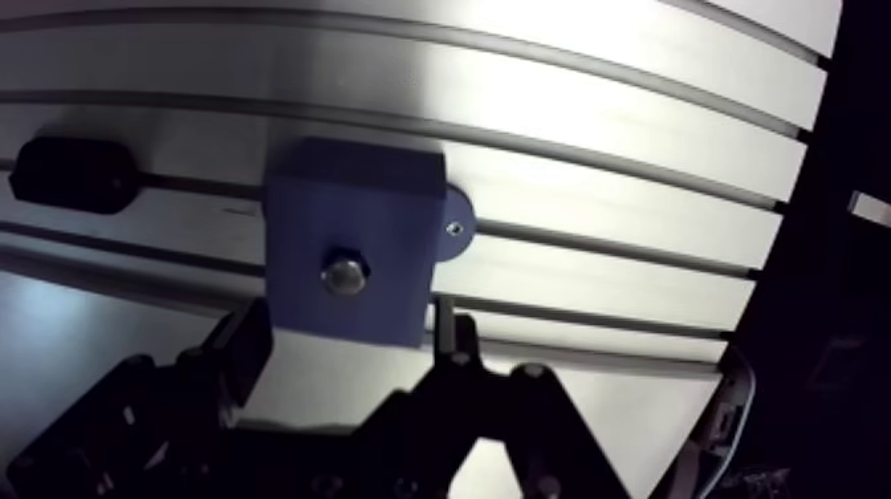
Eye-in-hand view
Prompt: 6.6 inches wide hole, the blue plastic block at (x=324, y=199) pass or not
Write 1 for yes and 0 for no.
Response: 1

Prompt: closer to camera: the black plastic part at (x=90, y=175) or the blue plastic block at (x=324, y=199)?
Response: blue plastic block

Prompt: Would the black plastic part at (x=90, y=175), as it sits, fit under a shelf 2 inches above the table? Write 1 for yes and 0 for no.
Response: 1

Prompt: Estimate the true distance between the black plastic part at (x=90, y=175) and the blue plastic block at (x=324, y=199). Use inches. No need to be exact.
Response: 7

